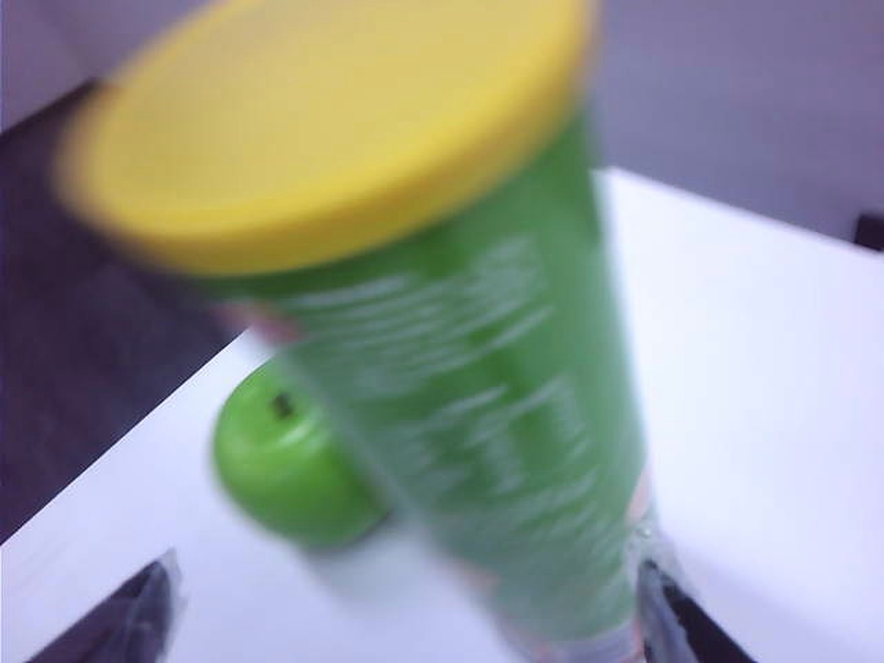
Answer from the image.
**sideways move needed to align with the apple?**
Left by 5.4 cm.

**Given the gripper's current pointing direction, how far ahead of the fingertips is the apple?**
10.6 cm.

